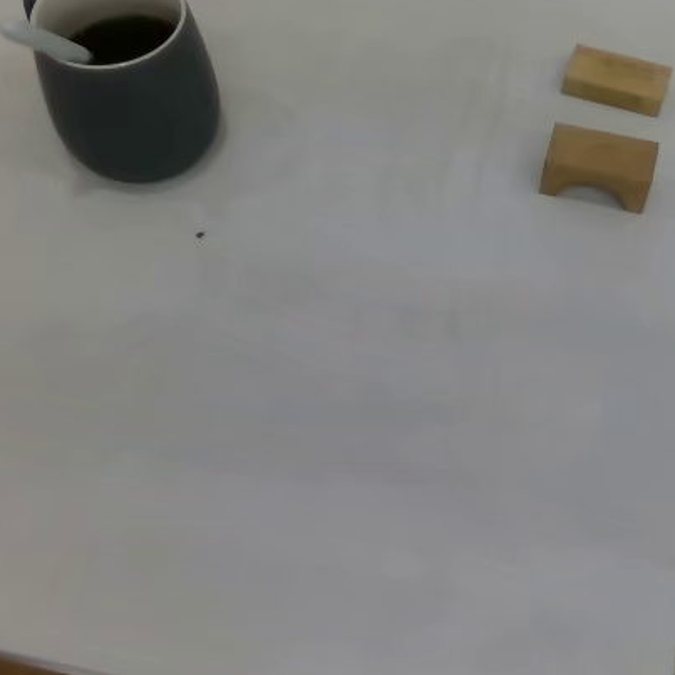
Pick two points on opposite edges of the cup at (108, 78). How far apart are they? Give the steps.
Actual size: about 9.1 cm
Endpoints: (45, 91), (209, 58)
Size in pixels = sqrt((209 - 45)^2 + (91 - 58)^2) = 167 px
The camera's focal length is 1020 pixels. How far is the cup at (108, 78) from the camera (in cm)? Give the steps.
Distance = focal length * actual size / size in pixels = 1020 * 9.1 / 167 = 55.6 cm
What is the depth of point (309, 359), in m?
0.529
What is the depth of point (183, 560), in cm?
47.5
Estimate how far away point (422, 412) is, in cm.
51.5
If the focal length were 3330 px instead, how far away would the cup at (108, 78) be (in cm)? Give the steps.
Distance = focal length * actual size / size in pixels = 3330 * 9.1 / 167 = 181.5 cm
